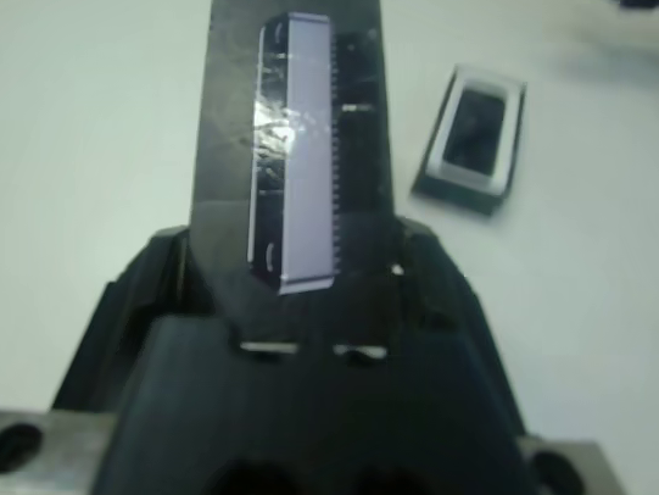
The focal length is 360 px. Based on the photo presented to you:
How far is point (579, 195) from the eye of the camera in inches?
9.92

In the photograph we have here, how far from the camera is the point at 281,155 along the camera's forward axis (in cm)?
10.9

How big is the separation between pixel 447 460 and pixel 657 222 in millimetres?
280

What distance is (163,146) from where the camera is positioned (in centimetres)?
24.8

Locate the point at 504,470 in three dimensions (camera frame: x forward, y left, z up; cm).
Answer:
(4.5, -2.1, -2.7)

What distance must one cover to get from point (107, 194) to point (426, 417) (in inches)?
9.54

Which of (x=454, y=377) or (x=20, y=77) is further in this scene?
(x=20, y=77)

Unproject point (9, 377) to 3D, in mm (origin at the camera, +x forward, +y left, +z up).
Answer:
(159, 158, -64)

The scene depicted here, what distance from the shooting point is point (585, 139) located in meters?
0.280

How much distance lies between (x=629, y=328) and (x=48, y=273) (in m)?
0.321

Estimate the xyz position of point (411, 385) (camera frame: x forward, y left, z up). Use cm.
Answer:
(5.2, -1.2, -2.0)

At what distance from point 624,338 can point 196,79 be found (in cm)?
33.2

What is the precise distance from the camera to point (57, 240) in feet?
0.664

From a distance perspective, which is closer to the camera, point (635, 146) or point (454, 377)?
point (454, 377)

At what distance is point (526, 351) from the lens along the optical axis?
0.635ft

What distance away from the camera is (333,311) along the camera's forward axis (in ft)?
0.302

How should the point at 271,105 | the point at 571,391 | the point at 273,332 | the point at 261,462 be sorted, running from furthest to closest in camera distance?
the point at 571,391, the point at 271,105, the point at 273,332, the point at 261,462

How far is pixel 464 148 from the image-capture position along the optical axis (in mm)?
238

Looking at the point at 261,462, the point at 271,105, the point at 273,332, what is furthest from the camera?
the point at 271,105

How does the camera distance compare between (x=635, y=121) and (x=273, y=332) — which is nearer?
(x=273, y=332)

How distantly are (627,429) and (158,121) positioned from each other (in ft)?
1.089

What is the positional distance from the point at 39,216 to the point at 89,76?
0.143 meters

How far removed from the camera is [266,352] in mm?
54
